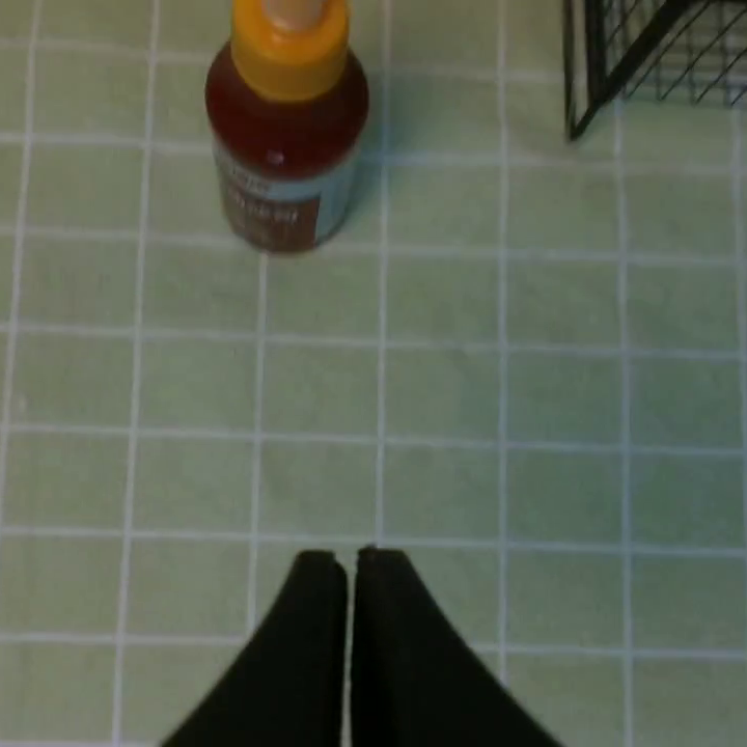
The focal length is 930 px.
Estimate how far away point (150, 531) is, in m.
0.358
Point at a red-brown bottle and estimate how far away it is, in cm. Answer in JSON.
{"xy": [288, 86], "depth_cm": 25.2}
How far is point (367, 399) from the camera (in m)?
0.370
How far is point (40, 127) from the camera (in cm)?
38.1
